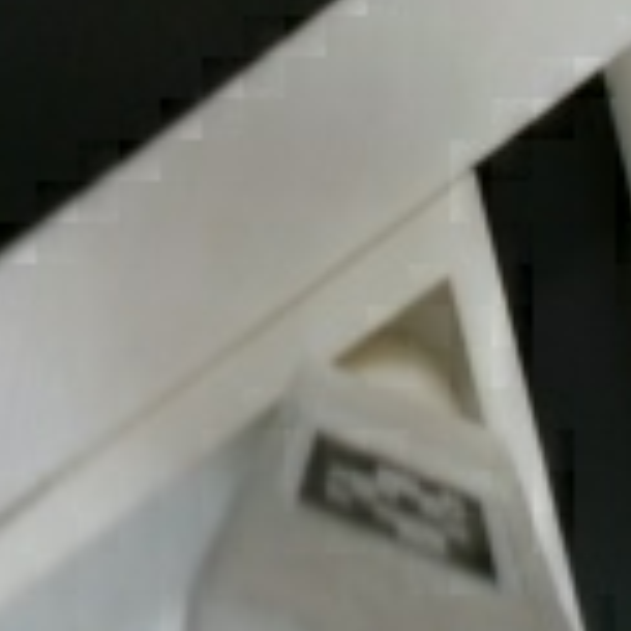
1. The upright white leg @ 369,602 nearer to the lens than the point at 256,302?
yes
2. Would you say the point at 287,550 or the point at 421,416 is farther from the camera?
the point at 421,416
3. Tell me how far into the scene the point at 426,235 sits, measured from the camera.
4.7 inches
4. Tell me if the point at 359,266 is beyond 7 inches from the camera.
no
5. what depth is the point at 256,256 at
4.8 inches
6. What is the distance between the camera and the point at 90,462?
4.9 inches
